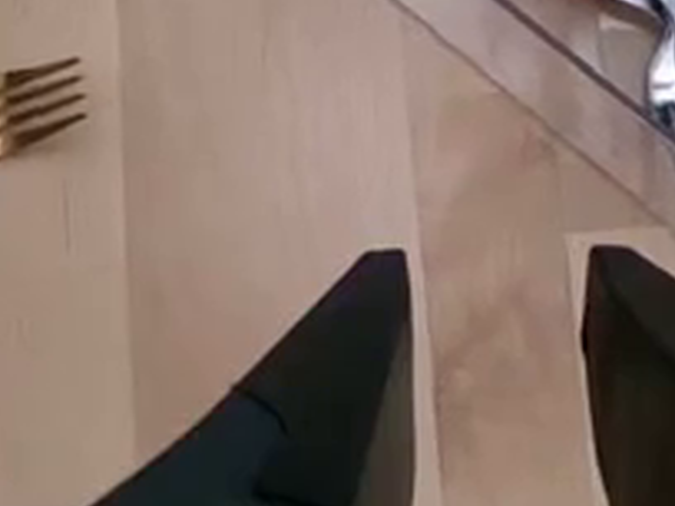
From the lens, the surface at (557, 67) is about 14.0 inches away.
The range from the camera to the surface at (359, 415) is 2.8 inches.
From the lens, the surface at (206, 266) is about 13.5 inches away.
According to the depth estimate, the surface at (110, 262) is 13.4 inches from the camera.
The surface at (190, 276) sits 13.5 inches from the camera.
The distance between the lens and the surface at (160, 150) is 13.6 inches.
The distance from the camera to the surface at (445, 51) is 13.9 inches.
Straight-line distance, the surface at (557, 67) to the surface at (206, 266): 5.2 inches.
